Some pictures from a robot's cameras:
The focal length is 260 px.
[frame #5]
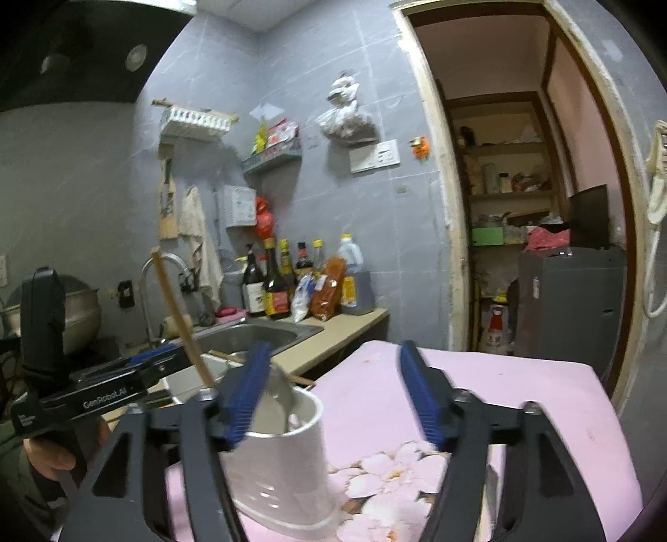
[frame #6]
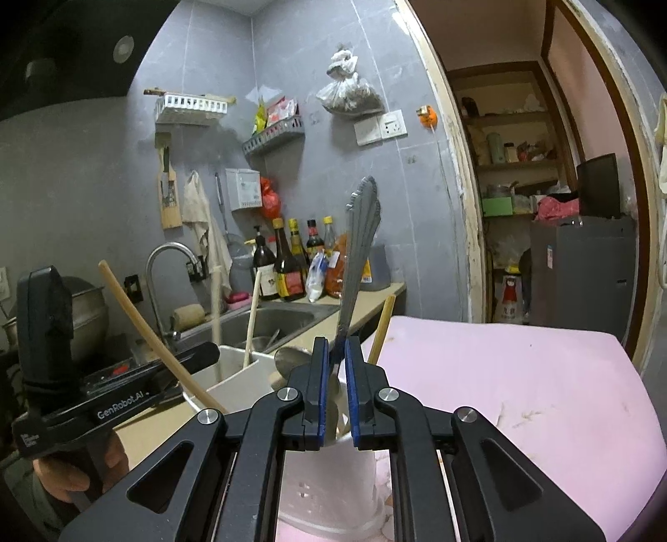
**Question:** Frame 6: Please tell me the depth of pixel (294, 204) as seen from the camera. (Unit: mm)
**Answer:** Approx. 973 millimetres

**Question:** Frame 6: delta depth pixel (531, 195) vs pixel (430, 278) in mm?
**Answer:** Approx. 580 millimetres

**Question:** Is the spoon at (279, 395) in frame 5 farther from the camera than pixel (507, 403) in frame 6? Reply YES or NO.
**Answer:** NO

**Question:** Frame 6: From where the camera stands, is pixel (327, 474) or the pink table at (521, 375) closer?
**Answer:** Pixel (327, 474)

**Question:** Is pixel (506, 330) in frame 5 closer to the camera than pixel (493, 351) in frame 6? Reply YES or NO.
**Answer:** NO

